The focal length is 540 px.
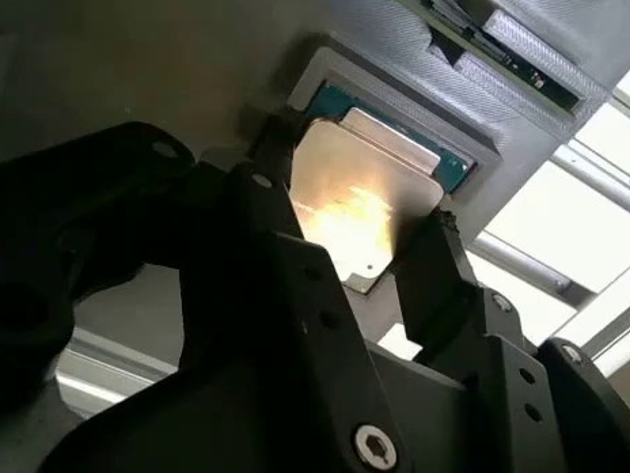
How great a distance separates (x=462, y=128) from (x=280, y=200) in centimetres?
6.1

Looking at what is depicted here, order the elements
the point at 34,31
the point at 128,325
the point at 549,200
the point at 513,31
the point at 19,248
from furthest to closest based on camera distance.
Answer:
the point at 128,325
the point at 549,200
the point at 34,31
the point at 513,31
the point at 19,248

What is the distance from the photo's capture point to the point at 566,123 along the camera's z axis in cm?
12.2

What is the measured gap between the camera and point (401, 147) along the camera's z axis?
0.452 ft

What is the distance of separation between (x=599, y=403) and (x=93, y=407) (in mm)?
199

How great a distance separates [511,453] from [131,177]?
0.246ft

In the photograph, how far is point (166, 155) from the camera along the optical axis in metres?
0.107

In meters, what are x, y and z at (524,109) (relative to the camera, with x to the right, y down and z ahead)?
(0.048, -0.029, 0.120)

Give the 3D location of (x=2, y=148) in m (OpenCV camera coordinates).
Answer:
(-0.089, -0.025, 0.154)

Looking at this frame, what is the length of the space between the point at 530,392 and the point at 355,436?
0.041 m

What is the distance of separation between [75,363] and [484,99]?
0.178 m

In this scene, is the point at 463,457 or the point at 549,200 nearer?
the point at 463,457

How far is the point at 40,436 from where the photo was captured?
62 mm

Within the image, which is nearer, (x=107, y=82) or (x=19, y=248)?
(x=19, y=248)

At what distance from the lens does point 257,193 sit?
10.6cm

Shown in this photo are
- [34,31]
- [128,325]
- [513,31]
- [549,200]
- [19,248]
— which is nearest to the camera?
[19,248]

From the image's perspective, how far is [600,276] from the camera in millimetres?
186

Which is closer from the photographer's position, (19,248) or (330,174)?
(19,248)

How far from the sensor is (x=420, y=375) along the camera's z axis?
90mm

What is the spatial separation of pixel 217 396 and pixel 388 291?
0.103 m

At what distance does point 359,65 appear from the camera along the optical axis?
131 mm

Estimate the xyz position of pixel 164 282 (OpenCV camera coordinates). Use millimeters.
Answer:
(-50, 15, 180)

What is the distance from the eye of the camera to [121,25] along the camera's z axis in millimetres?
134
